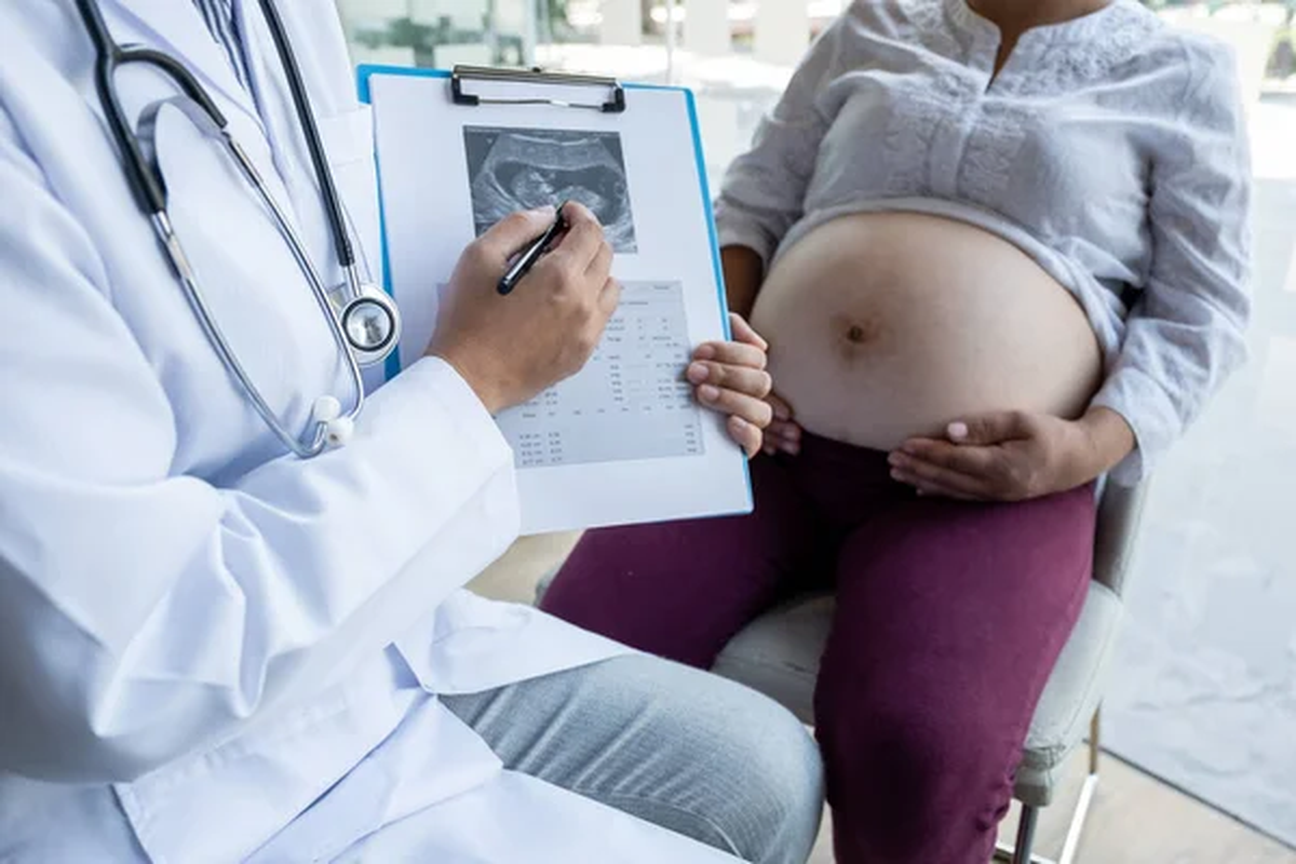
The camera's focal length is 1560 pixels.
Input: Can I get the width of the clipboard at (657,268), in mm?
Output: approx. 224 millimetres
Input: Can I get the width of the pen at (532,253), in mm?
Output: approx. 10 millimetres
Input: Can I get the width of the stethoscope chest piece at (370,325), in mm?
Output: approx. 43 millimetres
